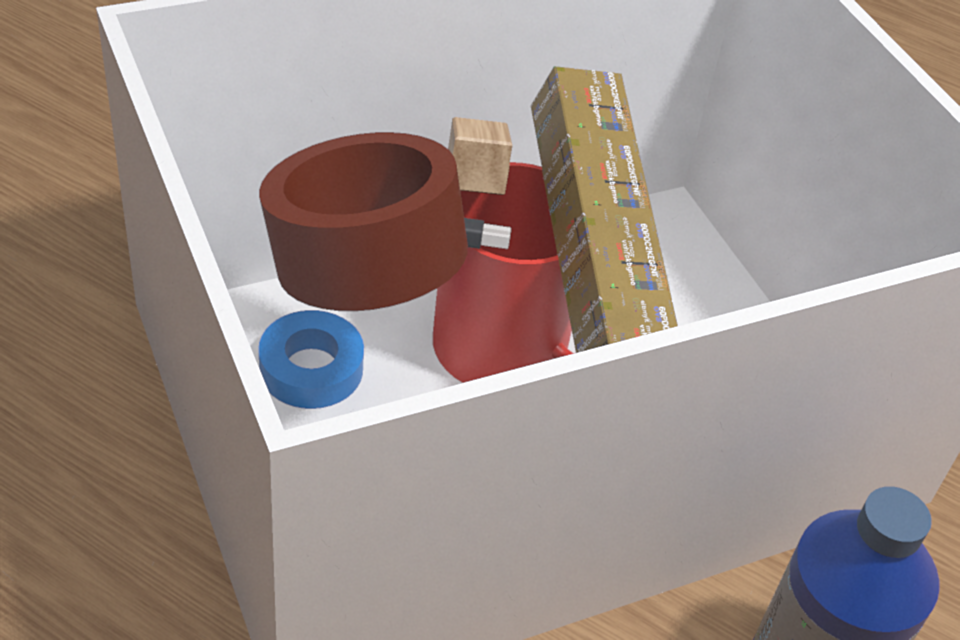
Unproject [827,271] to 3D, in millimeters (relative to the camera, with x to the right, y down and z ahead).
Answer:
(213, -30, 834)

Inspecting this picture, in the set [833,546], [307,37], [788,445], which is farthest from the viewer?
[307,37]

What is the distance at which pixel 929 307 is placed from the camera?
0.64m

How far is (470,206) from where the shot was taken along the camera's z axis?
812 mm

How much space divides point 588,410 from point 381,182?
0.692ft

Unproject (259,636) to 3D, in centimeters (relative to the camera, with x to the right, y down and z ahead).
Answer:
(-10.8, 15.6, 66.8)

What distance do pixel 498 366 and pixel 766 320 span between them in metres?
0.25

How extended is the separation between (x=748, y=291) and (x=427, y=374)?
23.1cm

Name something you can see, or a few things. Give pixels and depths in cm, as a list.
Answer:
- box (600,209): 72.5 cm
- block (481,154): 75.6 cm

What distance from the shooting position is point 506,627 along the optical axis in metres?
0.70

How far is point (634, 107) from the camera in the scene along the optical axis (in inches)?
35.25

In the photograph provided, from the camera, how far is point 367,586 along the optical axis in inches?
24.15

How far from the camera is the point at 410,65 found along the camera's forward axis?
793 mm

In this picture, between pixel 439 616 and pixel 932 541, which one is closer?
pixel 439 616

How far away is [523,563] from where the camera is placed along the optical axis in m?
0.66

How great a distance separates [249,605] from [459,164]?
10.40 inches

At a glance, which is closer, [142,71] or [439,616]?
[439,616]

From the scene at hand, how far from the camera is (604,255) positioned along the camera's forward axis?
0.71 meters
